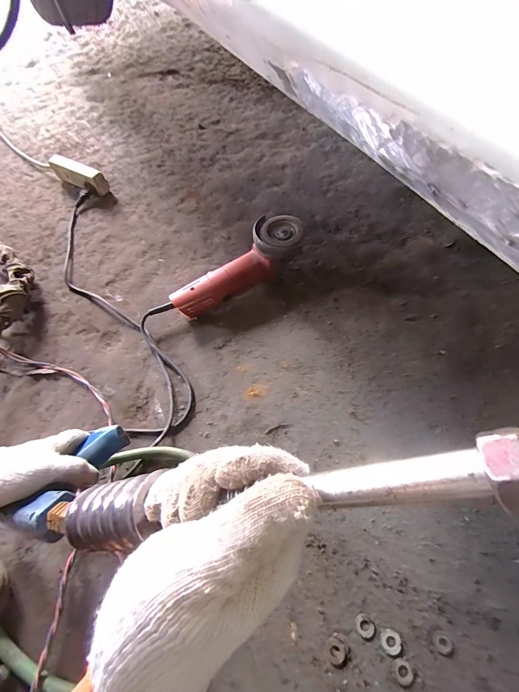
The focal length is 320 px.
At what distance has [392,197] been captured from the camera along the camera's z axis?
0.760 meters

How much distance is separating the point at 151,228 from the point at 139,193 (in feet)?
0.402

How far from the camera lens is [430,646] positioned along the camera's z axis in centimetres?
40.0

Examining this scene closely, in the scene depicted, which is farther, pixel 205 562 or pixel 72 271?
pixel 72 271

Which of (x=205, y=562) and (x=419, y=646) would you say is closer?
(x=205, y=562)

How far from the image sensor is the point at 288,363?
576 millimetres

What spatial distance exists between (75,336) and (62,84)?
92.9cm

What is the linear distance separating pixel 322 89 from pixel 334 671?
0.587 meters

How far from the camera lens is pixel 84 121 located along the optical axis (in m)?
0.918

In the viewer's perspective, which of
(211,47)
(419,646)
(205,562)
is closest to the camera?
(205,562)

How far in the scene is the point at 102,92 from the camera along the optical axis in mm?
968

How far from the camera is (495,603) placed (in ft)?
1.372

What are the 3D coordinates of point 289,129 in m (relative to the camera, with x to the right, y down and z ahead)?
(0.083, -0.594, 0.876)

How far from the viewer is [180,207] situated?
758 millimetres

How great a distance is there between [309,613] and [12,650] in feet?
1.230

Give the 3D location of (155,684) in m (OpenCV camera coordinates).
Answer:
(-0.041, 0.135, 0.128)

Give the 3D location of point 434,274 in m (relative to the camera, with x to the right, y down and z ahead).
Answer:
(0.356, -0.145, 0.652)

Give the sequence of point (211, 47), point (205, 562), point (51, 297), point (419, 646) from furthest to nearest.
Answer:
point (211, 47)
point (51, 297)
point (419, 646)
point (205, 562)

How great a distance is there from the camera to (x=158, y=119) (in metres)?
0.901

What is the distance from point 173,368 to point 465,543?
521mm

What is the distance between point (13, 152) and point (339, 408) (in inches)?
43.64

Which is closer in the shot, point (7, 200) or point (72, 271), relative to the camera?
point (72, 271)

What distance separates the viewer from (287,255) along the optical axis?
1.940ft
